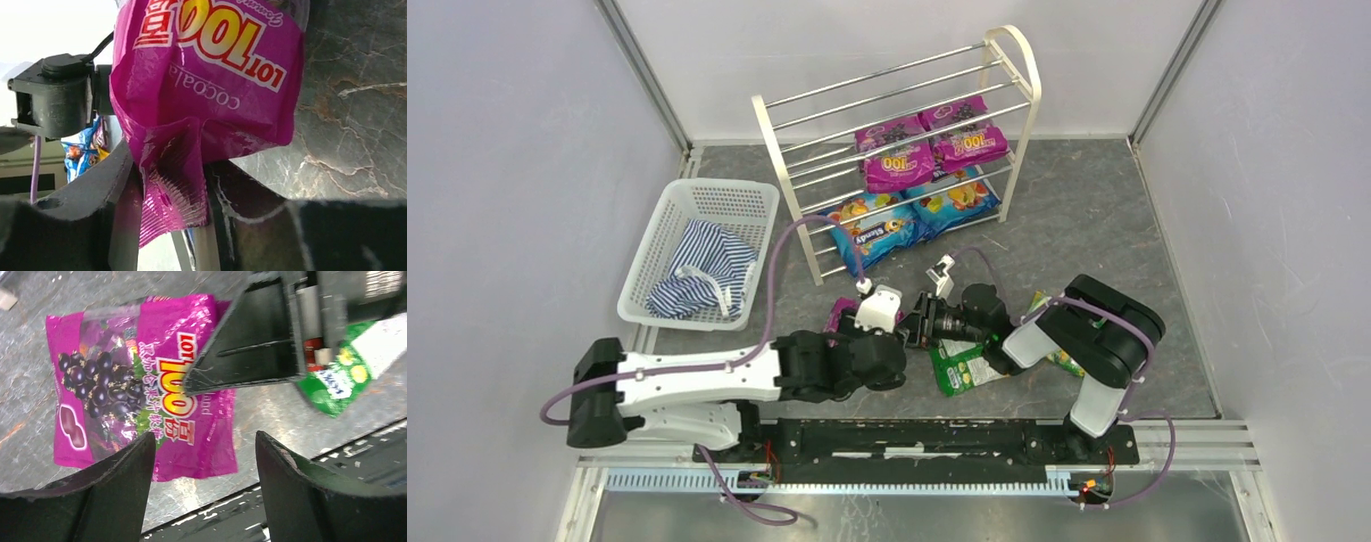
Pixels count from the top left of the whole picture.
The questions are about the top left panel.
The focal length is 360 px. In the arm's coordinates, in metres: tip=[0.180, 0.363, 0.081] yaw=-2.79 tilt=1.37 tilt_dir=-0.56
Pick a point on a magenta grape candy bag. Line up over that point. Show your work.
Magenta grape candy bag: at (210, 58)
Where the gripper would land: (317, 128)
Error right in the picture ≈ 0.050 m (as if seen from straight overhead; perspective puts the point's pixel left of the landing spot)
Error up in the picture ≈ 0.026 m
Picture right, in the arm's axes = (cos(yaw), sin(yaw)) = (cos(-2.79), sin(-2.79)) = (-0.939, -0.344)
Picture up, in the arm's axes = (-sin(yaw), cos(yaw)) = (0.344, -0.939)
Move = error right · picture right + error up · picture up = 0.050 · (-0.939, -0.344) + 0.026 · (0.344, -0.939) = (-0.038, -0.042) m
Goal = tip + move = (0.180, 0.363) + (-0.038, -0.042) = (0.142, 0.321) m
Length of the move = √((-0.038)² + (-0.042)²) = 0.057 m
Lined up already (within 0.02 m)? 0.057 ≥ 0.02, so no
